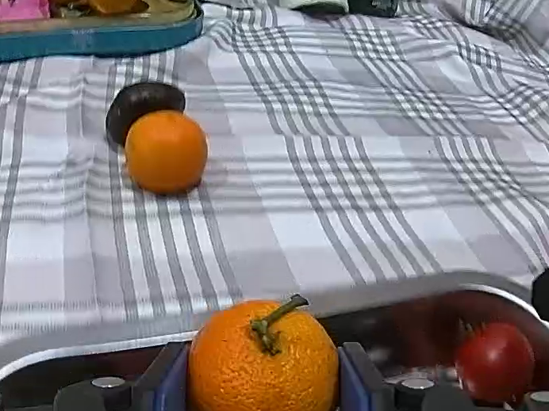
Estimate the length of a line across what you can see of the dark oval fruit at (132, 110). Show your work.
Actual size ≈ 4.2 cm
Edges: (105, 127), (175, 85)
Size in pixels = √((175 − 105)² + (127 − 85)²) = 82 px
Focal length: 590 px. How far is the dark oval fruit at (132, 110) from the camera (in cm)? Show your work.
Depth = focal length × actual size ÷ size in pixels = 590 × 4.2 ÷ 82 = 30.2 cm
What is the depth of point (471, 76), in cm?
46.4
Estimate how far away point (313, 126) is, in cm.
36.3
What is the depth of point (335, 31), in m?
0.479
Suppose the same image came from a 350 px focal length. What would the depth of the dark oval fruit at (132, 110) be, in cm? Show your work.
Depth = focal length × actual size ÷ size in pixels = 350 × 4.2 ÷ 82 = 17.9 cm
